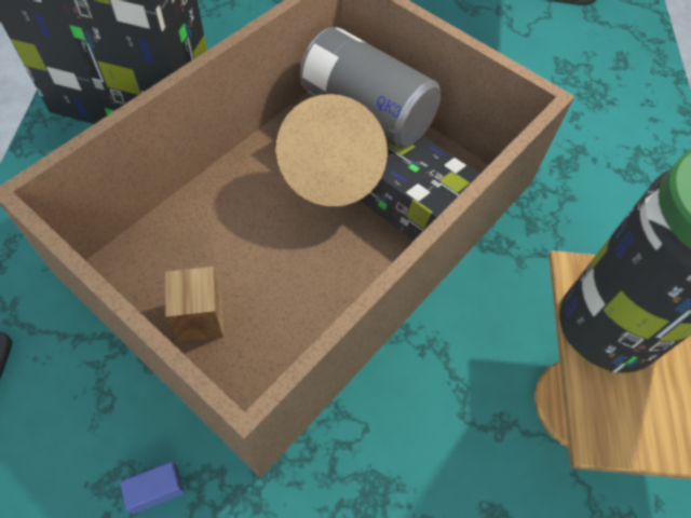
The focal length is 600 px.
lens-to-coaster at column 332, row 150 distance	51.0 cm
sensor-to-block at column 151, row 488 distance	42.3 cm
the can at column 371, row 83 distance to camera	52.2 cm
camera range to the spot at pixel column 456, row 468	45.9 cm
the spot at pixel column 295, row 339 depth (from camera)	50.5 cm
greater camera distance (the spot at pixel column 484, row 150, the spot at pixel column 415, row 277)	The spot at pixel column 484, row 150
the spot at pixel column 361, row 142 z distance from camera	51.4 cm
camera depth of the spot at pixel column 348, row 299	52.6 cm
